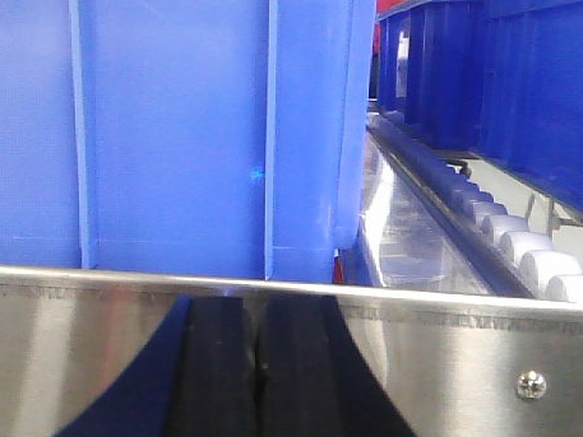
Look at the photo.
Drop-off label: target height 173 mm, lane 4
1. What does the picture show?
A close view past a dark gripper shows blue plastic bins by a shiny metal frame, with a row of white rollers on the right.
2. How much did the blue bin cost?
Can't tell from a photo.
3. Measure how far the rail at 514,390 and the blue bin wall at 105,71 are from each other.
17.5 centimeters.
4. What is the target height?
173 mm
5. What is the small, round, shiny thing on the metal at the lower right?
It looks like a screw or bolt head.
